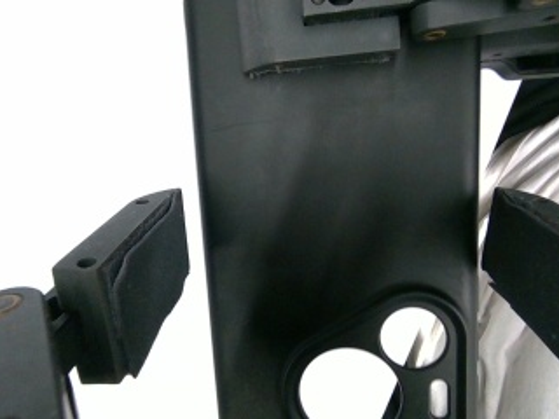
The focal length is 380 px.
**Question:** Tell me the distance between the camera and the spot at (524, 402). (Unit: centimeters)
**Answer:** 24.8 cm.

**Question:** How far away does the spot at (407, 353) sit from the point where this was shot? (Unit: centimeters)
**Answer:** 22.4 cm.

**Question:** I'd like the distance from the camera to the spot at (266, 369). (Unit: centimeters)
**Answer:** 10.8 cm.

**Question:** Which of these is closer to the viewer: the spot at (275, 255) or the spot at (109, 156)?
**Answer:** The spot at (275, 255).

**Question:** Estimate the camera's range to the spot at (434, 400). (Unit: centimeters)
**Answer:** 10.6 cm.

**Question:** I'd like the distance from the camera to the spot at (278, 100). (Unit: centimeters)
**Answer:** 9.5 cm.

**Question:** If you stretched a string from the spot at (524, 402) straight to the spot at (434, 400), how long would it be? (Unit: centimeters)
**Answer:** 20.6 cm.

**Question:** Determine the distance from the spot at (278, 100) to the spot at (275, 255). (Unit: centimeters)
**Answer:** 4.0 cm.

